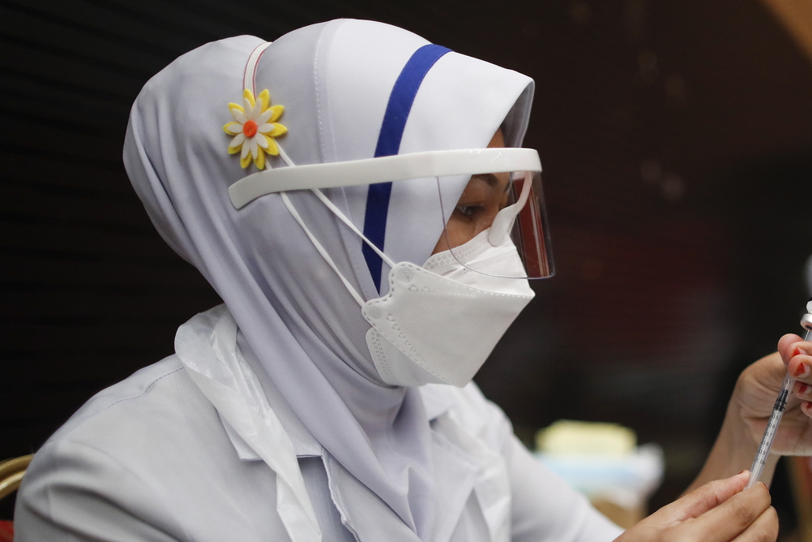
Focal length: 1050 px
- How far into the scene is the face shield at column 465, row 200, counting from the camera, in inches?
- about 24.0 in
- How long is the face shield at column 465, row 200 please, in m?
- about 0.184 m
